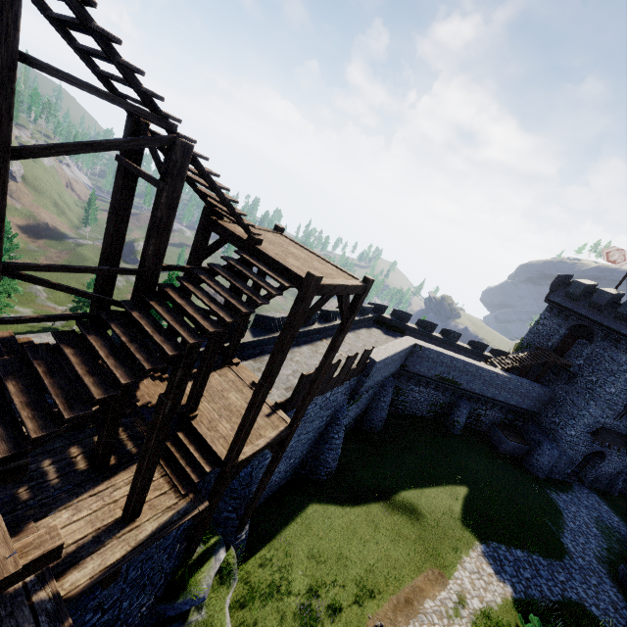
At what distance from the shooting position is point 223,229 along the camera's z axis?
8227mm

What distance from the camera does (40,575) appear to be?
230 inches

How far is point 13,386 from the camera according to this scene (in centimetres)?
465

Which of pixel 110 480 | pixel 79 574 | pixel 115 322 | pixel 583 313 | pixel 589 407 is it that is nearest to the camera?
pixel 115 322

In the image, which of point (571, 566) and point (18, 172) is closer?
point (571, 566)

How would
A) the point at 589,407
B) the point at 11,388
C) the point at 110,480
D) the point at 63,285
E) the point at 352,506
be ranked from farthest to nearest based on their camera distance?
the point at 589,407
the point at 352,506
the point at 110,480
the point at 63,285
the point at 11,388

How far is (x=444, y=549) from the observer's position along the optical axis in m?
17.7

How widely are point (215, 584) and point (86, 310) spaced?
4234 cm

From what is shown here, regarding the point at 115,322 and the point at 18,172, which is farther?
the point at 18,172

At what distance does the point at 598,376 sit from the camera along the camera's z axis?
27.5 meters

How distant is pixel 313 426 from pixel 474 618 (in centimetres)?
1112

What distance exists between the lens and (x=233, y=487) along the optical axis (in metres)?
12.6

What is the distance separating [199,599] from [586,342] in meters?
42.0

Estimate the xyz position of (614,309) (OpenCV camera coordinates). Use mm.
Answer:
(26501, -388, 27578)

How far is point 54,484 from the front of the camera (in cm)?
729

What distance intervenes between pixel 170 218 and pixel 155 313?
16.5 m

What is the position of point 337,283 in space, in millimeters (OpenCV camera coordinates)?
(594, -739, 7758)

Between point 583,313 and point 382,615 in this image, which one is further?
point 583,313

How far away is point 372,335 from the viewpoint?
26.0 m

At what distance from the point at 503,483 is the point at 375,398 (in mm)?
11854

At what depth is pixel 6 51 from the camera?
339 cm

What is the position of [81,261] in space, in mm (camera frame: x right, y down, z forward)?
(-53397, -12079, 72250)

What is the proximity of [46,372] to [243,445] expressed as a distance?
5.10m
